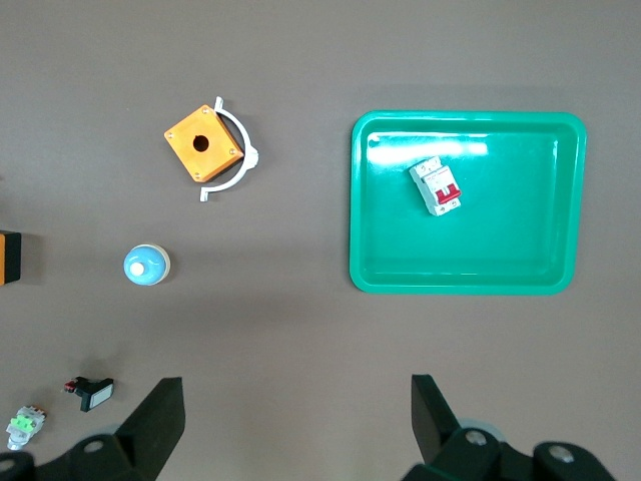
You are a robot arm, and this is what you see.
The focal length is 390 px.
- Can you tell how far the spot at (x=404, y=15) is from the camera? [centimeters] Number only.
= 54.7
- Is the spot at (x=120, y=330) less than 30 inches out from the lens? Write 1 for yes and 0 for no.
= 1
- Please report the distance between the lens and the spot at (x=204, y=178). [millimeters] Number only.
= 530
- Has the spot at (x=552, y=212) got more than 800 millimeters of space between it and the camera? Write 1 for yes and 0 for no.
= 0
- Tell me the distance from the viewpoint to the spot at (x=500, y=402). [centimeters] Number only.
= 62.0
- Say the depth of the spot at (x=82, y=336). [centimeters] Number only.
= 61.8
